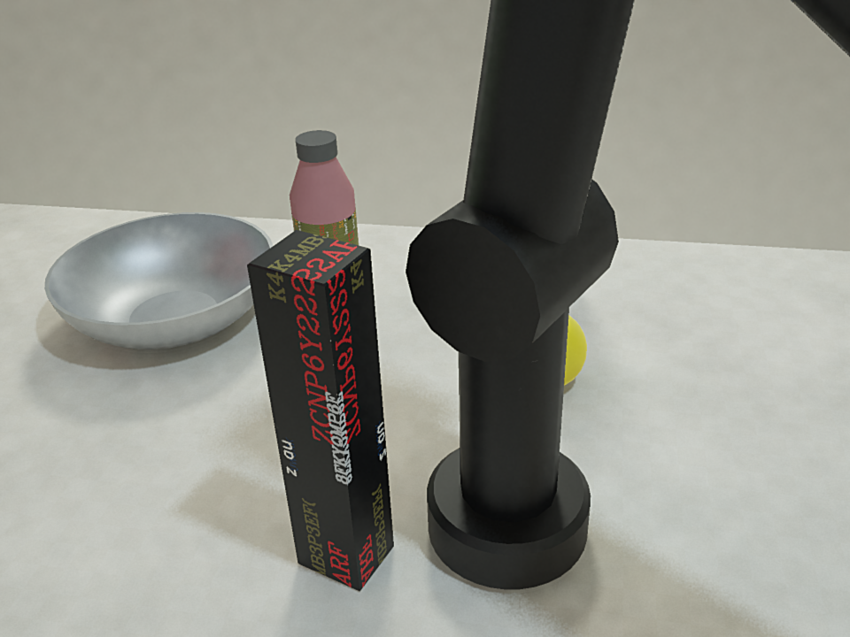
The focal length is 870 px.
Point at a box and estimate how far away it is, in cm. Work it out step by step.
Pixel: (326, 401)
Opposite edges: (273, 415), (382, 406)
Apparent size = √((382 − 273)² + (415 − 406)²) = 109 px
True size ≈ 5.4 cm
Depth = focal length × true size / apparent size = 870 × 5.4 / 109 = 43.1 cm
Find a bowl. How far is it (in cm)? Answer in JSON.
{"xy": [158, 280], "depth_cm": 74.2}
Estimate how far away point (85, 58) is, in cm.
337.9
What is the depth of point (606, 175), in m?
2.325
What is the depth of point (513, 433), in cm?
42.9
